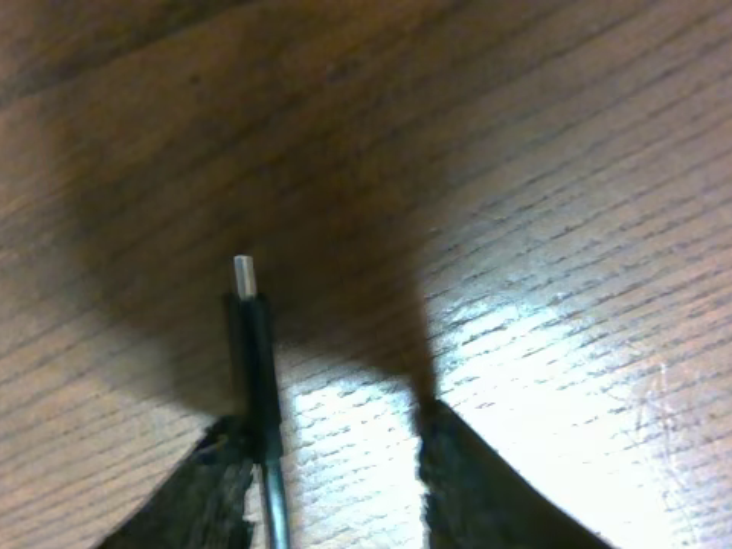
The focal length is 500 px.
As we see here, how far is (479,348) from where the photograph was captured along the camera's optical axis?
3.70 inches

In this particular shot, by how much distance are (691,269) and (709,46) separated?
3.5 centimetres

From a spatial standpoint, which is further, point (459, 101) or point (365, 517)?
point (365, 517)

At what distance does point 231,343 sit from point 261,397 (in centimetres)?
1.2

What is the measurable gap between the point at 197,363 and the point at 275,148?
4.4 cm

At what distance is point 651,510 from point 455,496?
2.24 inches

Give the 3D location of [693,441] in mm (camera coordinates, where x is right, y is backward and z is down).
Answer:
(65, -104, 33)

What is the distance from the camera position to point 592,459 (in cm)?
10.5

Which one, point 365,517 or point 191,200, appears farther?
point 365,517

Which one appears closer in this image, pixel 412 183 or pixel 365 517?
pixel 412 183

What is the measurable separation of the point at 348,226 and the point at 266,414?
0.040 metres

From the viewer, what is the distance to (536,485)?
0.066 metres

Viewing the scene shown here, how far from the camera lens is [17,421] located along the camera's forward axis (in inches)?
3.82

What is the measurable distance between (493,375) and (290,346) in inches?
1.53

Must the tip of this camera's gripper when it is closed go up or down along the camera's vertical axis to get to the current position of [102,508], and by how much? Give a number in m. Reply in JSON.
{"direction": "down", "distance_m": 0.019}

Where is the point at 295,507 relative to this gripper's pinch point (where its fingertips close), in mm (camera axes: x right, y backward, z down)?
(-7, -14, 17)

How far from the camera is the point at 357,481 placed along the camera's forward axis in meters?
0.106

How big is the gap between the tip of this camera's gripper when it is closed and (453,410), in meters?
0.027

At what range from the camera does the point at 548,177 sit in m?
0.082

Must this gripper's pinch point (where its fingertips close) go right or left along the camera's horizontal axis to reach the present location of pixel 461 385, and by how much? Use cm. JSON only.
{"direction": "right", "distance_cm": 2.7}

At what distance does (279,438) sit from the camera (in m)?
0.098

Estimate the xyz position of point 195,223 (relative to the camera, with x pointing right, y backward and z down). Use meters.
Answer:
(-0.029, -0.082, -0.009)

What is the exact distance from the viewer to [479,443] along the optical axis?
3.12 inches

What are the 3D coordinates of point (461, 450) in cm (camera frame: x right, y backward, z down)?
(1.6, -8.5, 3.0)

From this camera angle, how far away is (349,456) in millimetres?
103
